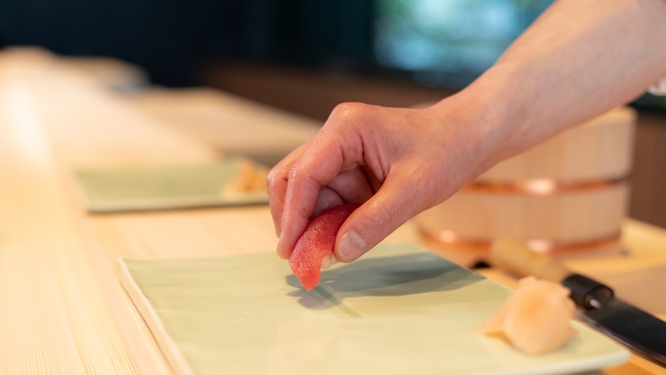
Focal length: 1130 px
Q1. Is the separation between the white ginger slice located at [534, 317] and the camera under 0.9 meters? True or false?
A1. True.

Q2. How far is the wooden bucket located at [547, 194] to the white ginger slice located at [534, 317]?
A2. Around 0.322 meters, point to point.

Q3. Can you tell how far the surface at [589, 16] is from the camera?
A3. Estimated at 0.821 meters.

Q4. What's the distance to the rectangular plate located at [161, 188] from the camera position?
A4. Close to 1.109 meters.

Q5. Guess how far the wooden bucket located at [547, 194] is from the lens.
A5. 0.947 meters or so.

